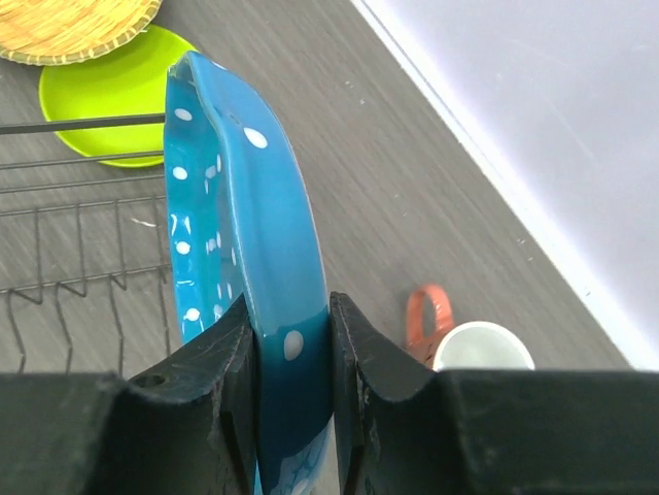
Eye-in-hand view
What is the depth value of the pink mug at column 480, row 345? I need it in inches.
I'd estimate 13.7 inches.

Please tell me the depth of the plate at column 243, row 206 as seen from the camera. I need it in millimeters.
Looks like 114 millimeters.

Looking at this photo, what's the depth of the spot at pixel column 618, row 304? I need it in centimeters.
It's roughly 47.9 centimeters from the lens.

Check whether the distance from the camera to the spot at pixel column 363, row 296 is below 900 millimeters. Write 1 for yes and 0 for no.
1

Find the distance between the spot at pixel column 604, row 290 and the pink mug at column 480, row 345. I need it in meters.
They're about 0.223 meters apart.

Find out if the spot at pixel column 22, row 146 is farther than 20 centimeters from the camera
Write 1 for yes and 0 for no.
1

